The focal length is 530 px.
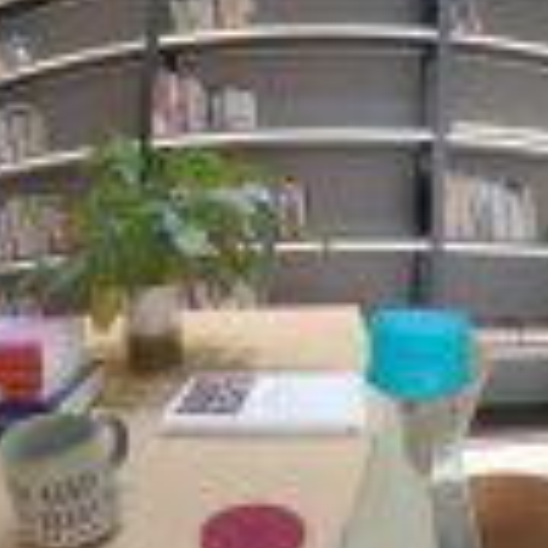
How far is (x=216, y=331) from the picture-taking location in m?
1.062

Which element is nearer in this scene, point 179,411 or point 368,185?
point 179,411

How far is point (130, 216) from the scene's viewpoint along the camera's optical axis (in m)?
0.698

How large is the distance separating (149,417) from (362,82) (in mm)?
1852

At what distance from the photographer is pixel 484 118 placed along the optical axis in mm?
2090

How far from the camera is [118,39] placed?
2190 millimetres

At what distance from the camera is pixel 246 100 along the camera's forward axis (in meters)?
2.067

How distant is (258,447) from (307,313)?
64.9 centimetres

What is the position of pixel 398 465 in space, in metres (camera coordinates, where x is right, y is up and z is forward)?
(0.035, -0.056, 0.145)

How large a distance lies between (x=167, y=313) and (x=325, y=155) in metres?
1.515

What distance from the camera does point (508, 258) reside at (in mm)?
2208

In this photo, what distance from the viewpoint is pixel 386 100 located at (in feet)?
7.009

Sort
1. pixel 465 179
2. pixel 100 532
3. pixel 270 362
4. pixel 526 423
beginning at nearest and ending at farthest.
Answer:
pixel 100 532, pixel 270 362, pixel 465 179, pixel 526 423

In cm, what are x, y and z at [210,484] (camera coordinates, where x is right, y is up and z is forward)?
(-6.8, -19.7, 48.4)

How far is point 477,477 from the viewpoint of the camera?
0.521 m

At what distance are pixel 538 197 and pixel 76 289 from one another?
214.2cm

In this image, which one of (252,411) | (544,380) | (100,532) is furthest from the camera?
(544,380)

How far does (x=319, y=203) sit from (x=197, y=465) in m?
1.790

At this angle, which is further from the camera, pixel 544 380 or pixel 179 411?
pixel 544 380

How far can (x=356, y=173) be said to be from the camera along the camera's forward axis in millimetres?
2193

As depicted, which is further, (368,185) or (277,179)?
(368,185)

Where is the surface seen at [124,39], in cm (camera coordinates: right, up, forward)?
(-72.6, 107.7, 218.7)

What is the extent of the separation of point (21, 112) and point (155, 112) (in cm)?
70.7
